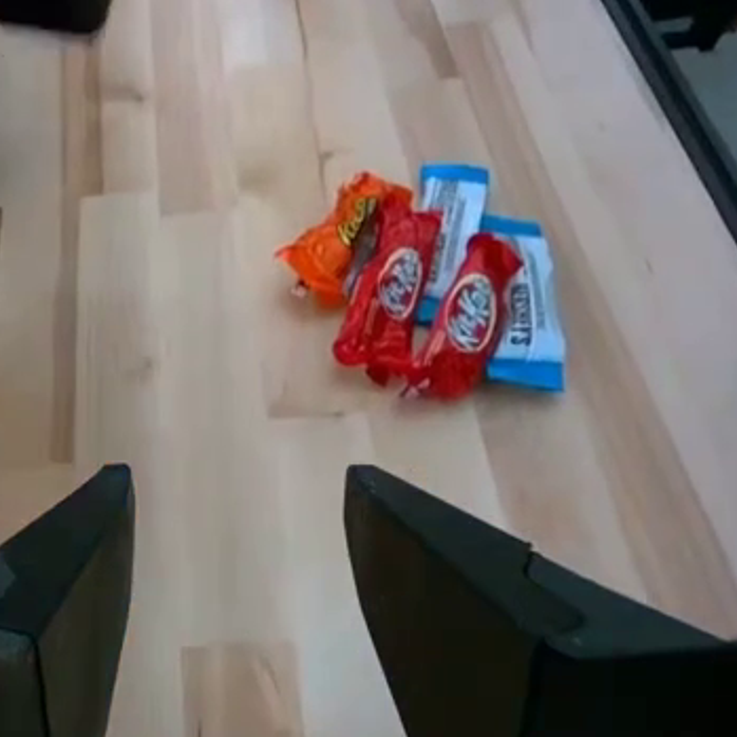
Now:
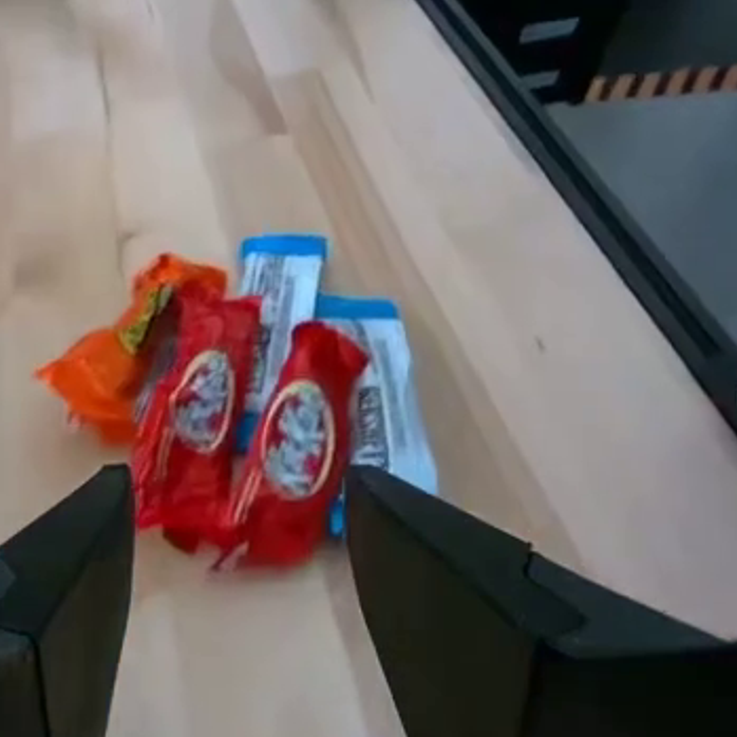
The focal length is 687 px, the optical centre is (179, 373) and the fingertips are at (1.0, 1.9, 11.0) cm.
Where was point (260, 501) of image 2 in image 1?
[443, 351]
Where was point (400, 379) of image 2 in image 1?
[542, 280]
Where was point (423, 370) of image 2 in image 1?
[559, 276]
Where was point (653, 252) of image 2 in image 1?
out of view
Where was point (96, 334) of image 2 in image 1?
[318, 229]
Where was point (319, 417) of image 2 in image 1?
[487, 300]
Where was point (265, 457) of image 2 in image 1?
[447, 322]
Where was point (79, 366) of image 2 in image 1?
[306, 251]
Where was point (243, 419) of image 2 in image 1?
[422, 300]
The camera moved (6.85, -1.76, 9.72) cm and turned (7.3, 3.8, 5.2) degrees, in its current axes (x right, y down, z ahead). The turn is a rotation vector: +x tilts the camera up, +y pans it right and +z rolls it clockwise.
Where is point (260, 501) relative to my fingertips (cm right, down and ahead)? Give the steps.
In image 1: (443, 351)
Lens distortion: small
With the camera's turn undone = (443, 351) rotated by (-7.3, -3.8, -5.2) degrees = (393, 417)
Disparity in x = 393 - 260 = 133 px
Pixels from centre = 393 - 179 = 214 px
Depth = (focal length * move right - pixels from centre * move ahead) / disparity = (687 * 6.85 - 214 * 9.72) / 133 = (4705.95 - 2080.08) / 133 = 2625.87 / 133 = 19.7 cm
Right of the camera = (x - centre x) * depth / focal length = (260 - 179) * 19.7 / 687 = 2.3 cm
Down from the camera = (y - centre y) * depth / focal length = (501 - 373) * 19.7 / 687 = 3.7 cm
Offset = (right, down, depth) - fingertips = (2.3, 3.7, 19.7) - (1.0, 1.9, 11.0) = (1.3, 1.8, 8.7) cm
If I closed now, would that point be between the fingertips? no
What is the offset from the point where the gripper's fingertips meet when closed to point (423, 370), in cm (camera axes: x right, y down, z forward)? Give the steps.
In image 1: (559, 276)
Lens distortion: small
With the camera's turn undone = (559, 276) rotated by (-7.3, -3.8, -5.2) degrees = (491, 335)
Disparity in x = 491 - 423 = 68 px
Pixels from centre = 491 - 179 = 312 px
Depth = (focal length * move right - pixels from centre * move ahead) / disparity = (687 * 6.85 - 312 * 9.72) / 68 = (4705.95 - 3032.64) / 68 = 1673.31 / 68 = 24.6 cm
Right of the camera = (x - centre x) * depth / focal length = (423 - 179) * 24.6 / 687 = 8.7 cm
Down from the camera = (y - centre y) * depth / focal length = (370 - 373) * 24.6 / 687 = -0.1 cm
Offset = (right, down, depth) - fingertips = (8.7, -0.1, 24.6) - (1.0, 1.9, 11.0) = (7.7, -2.0, 13.6) cm
If I closed now, would that point be between the fingertips? no
